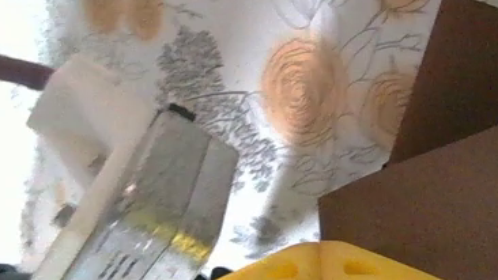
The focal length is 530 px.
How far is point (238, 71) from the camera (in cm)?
21.7
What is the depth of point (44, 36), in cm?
33.1
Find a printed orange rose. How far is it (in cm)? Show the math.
Pixel: (305, 74)
Edge pixels: (295, 144), (311, 38)
Size in pixels = sqrt((311 - 295)**2 + (144 - 38)**2) = 107 px
Actual size ~ 4.0 cm
Depth = focal length * actual size / size in pixels = 530 * 4.0 / 107 = 19.8 cm
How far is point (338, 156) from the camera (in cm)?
18.6
